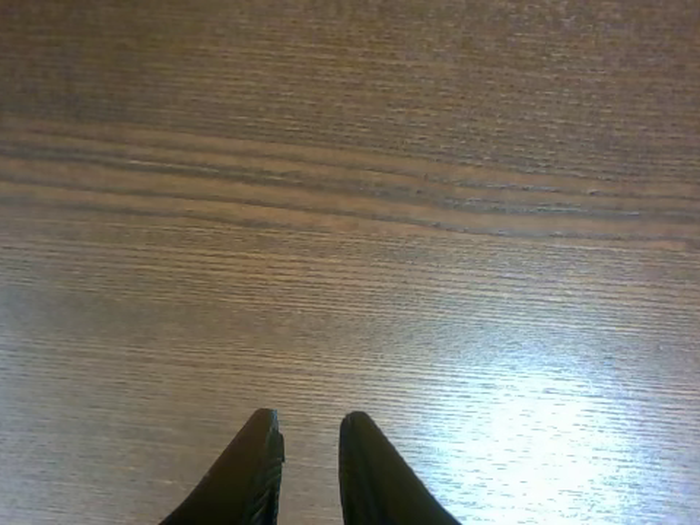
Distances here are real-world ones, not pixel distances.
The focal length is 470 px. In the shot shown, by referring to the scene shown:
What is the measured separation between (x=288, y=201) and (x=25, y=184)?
11.8 centimetres

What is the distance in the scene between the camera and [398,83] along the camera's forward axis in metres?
0.202

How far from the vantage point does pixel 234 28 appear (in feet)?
0.635

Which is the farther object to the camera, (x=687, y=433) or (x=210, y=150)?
(x=687, y=433)

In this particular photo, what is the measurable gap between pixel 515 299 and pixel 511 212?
0.040 m

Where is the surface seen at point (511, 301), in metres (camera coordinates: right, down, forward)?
(0.072, 0.017, 0.222)

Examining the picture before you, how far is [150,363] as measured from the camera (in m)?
0.216

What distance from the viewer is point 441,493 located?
0.778 ft

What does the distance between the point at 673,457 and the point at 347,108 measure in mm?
226

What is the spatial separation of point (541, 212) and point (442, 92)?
0.223 feet

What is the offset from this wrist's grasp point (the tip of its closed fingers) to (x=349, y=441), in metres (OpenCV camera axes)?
(0.009, -0.003, -0.011)

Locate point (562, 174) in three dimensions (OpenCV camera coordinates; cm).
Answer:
(9.1, -3.8, 21.3)

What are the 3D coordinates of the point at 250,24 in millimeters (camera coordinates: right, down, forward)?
(-42, -100, 194)

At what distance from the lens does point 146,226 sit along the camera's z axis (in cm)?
20.5

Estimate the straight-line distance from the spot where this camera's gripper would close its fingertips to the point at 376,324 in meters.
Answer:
0.127

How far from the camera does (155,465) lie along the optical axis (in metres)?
0.225

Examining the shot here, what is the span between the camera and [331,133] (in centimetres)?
20.3

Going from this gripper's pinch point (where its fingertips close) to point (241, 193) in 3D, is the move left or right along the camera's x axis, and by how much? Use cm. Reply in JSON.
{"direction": "left", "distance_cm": 3.9}

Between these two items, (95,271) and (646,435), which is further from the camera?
(646,435)

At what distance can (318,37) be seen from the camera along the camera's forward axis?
0.196m

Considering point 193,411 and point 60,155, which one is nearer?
point 60,155

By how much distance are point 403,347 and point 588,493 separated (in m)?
0.119

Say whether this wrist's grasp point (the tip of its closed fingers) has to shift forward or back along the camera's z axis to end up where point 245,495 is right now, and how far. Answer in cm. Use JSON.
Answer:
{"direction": "back", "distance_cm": 3.3}

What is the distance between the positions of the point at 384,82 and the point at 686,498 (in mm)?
246

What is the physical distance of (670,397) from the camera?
0.235 meters
